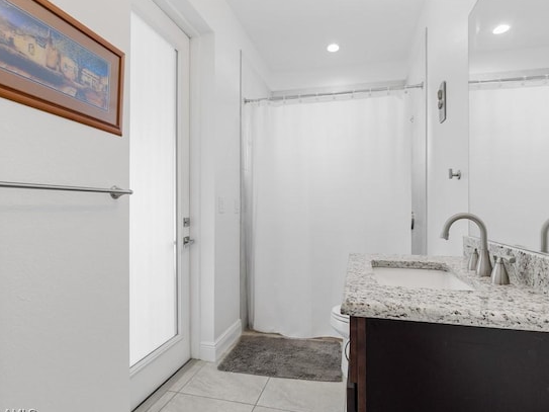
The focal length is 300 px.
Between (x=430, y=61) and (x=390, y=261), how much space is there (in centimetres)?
157

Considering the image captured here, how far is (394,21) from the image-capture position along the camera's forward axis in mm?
2404

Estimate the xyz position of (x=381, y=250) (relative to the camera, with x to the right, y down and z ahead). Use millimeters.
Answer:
(821, 340, 2273)

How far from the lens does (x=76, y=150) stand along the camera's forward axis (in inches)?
43.0

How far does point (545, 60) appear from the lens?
34.8 inches

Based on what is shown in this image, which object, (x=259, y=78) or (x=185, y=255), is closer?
(x=185, y=255)

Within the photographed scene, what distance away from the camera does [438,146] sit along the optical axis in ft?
6.15

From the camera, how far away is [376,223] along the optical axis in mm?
2278

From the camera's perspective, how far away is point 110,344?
1.25 m

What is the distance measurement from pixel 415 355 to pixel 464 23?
5.17ft

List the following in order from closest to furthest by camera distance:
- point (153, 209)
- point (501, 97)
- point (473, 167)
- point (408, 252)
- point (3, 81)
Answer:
point (3, 81) < point (501, 97) < point (473, 167) < point (153, 209) < point (408, 252)

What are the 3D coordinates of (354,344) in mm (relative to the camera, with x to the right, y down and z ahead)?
(197, 339, 731)

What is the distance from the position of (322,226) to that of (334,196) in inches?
9.9

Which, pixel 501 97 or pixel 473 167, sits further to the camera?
pixel 473 167

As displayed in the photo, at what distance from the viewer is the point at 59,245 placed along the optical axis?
40.7 inches

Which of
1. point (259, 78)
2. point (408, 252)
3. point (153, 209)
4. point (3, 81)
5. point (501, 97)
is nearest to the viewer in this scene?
point (3, 81)

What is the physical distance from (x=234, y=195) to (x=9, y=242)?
154 cm

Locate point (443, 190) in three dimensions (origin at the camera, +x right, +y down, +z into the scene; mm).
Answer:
(1018, -91, 1779)

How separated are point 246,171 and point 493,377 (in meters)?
2.21

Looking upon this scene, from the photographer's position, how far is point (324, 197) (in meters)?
2.39

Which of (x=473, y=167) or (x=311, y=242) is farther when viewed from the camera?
(x=311, y=242)

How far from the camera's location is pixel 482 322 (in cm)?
64

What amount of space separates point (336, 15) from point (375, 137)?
982 mm
